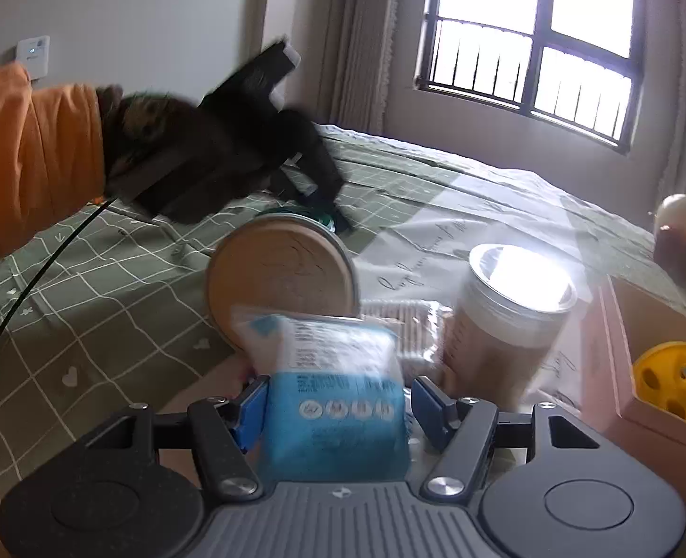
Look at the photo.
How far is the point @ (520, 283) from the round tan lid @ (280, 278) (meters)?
0.15
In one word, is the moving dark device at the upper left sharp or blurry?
Blurry
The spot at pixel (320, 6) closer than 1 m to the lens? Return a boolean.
False
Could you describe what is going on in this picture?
A black gripper in the foreground is near a blue and white packet on a bed with a patterned cover, with other containers around it. On the left, an arm in an orange sleeve reaches in with another dark device. A window and curtains are in the background.
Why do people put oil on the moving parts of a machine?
Oil reduces friction, so the parts move smoothly and wear out more slowly.
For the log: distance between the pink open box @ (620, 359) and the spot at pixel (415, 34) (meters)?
2.32
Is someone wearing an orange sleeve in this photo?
Yes, on the left.
